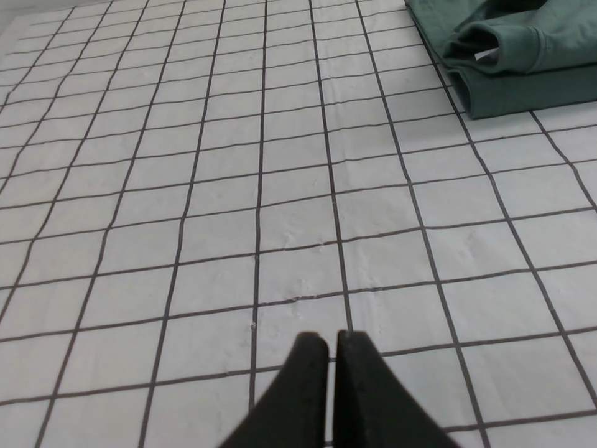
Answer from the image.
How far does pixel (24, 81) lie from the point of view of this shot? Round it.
about 54 cm
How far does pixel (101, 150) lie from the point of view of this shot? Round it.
about 43 cm
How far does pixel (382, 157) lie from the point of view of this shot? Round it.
about 37 cm
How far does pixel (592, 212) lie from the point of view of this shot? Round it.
about 31 cm
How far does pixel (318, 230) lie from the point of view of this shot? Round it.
about 33 cm
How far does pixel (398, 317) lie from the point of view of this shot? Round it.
about 27 cm
